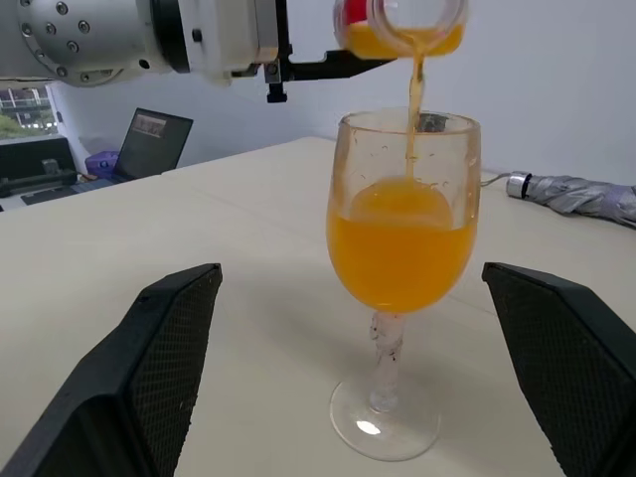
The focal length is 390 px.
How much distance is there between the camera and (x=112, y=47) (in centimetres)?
20.0

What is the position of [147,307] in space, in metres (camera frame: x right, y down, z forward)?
(-0.030, 0.013, 0.073)

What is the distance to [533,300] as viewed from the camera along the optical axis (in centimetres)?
8.2

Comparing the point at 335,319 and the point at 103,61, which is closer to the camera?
the point at 103,61

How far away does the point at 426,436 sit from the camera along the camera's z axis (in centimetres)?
21.7

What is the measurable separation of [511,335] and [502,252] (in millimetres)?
352

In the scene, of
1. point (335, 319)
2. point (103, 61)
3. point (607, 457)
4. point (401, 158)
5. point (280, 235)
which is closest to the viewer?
point (607, 457)

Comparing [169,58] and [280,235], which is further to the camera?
[280,235]

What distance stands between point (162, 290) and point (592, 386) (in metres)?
0.079

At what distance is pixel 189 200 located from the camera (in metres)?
0.563

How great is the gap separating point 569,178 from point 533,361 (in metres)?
0.518

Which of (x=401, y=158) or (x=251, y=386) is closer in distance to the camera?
(x=401, y=158)

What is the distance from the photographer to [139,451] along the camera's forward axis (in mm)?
61

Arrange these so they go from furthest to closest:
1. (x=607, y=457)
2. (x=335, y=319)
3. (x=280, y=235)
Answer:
(x=280, y=235) > (x=335, y=319) > (x=607, y=457)

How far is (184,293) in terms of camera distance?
0.079m

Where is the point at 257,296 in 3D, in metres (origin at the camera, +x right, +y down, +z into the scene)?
(-0.046, 0.049, 0.342)

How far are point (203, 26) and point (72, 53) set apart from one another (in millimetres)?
91

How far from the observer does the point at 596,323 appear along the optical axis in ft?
0.220

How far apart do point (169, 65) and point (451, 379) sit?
25.6 centimetres

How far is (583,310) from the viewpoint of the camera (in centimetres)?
7.0

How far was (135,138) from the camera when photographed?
3.195 ft

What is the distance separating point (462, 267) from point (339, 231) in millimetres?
60

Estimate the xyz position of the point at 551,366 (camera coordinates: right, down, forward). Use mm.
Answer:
(47, 25, 75)
